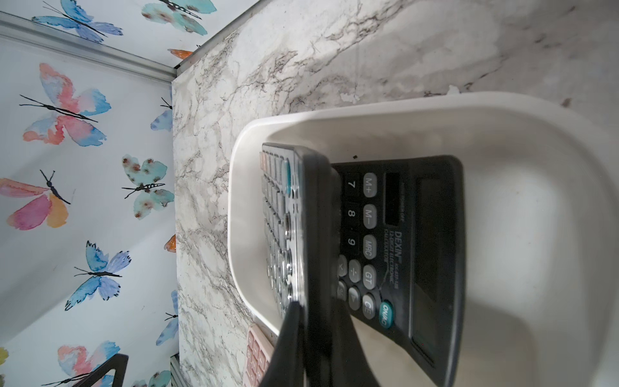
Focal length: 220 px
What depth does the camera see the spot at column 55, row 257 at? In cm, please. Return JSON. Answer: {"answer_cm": 44.2}
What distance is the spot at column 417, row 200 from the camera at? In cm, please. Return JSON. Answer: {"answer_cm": 12.5}
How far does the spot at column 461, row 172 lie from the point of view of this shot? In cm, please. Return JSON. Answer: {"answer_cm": 10.7}
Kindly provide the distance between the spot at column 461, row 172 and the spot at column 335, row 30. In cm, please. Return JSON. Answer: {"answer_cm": 16.8}
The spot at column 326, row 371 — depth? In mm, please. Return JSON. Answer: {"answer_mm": 70}
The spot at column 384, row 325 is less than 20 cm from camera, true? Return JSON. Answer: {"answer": true}
